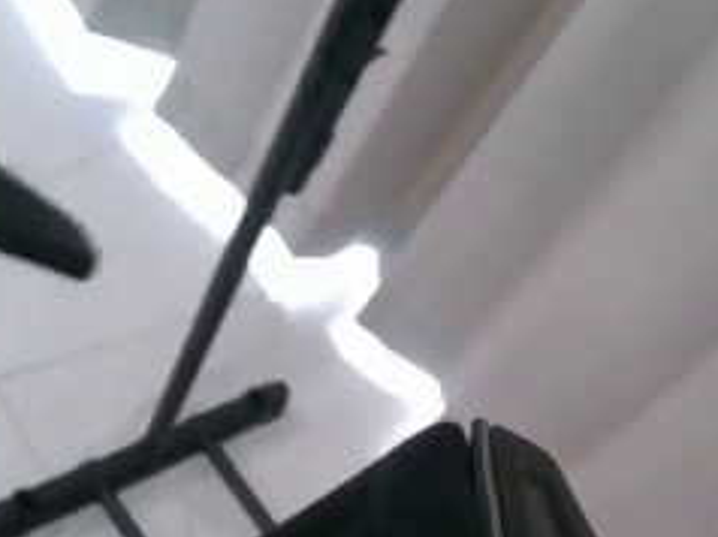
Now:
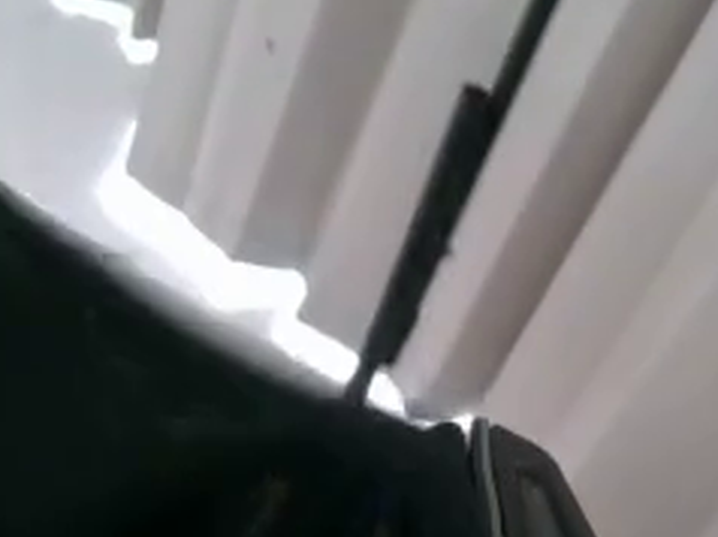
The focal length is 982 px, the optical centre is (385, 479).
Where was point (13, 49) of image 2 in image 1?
out of view
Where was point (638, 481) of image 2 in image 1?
[569, 335]
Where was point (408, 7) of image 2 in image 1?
out of view
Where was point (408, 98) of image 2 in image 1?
out of view
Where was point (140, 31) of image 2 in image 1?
out of view
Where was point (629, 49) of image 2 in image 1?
out of view
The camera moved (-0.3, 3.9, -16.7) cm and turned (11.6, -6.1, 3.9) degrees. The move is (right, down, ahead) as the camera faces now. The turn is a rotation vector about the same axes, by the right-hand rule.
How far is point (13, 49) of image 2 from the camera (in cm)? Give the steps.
In image 1: out of view, so can't triangulate
Depth by eye: about 185.0 cm
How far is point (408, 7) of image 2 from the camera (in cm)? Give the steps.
In image 1: out of view, so can't triangulate
Depth by eye: about 134.1 cm
